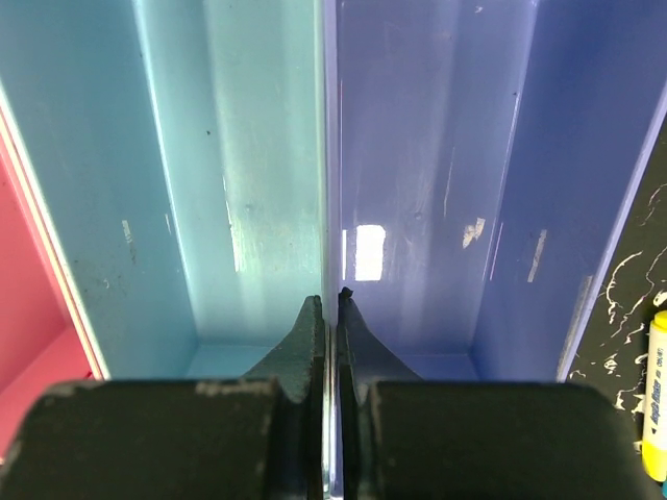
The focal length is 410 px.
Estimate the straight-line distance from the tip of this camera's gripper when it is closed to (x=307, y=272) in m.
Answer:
0.043

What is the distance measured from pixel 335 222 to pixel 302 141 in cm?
6.7

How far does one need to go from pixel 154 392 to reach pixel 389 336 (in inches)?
7.12

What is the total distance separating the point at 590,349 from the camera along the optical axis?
20.9cm

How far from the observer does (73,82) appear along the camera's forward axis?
0.117m

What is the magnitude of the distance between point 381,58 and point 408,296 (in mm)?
104

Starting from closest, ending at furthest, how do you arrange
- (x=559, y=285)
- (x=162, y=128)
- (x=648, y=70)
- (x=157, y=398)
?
(x=157, y=398)
(x=648, y=70)
(x=559, y=285)
(x=162, y=128)

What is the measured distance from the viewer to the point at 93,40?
125mm

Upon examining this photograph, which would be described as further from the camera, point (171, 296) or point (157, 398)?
point (171, 296)

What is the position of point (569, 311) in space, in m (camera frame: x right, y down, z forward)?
(0.075, 0.019, 0.131)

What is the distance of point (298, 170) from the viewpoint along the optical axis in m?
0.168

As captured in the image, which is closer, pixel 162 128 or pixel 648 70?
pixel 648 70

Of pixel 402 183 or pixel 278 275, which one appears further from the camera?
pixel 278 275

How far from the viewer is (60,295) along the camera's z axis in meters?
0.203

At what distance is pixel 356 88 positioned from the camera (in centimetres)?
15.3

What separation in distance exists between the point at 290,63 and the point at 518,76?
0.084m

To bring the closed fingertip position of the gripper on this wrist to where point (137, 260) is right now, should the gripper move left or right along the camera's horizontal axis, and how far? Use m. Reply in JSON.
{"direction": "left", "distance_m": 0.072}

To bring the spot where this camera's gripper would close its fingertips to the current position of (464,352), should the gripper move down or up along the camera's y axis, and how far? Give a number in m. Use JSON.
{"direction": "down", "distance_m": 0.031}

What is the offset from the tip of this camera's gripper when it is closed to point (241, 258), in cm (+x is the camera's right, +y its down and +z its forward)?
(-4.2, -1.7, 3.8)

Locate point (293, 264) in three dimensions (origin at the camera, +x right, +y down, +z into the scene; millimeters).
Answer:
(-20, 4, 187)

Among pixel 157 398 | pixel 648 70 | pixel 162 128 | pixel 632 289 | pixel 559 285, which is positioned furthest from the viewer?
pixel 632 289

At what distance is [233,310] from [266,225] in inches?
1.95

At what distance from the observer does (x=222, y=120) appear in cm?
15.9

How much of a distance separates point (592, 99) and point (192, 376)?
194 millimetres

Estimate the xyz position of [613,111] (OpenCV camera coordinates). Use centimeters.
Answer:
(7.6, -3.9, 11.2)

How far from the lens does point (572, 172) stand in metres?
0.128

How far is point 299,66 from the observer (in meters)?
0.149
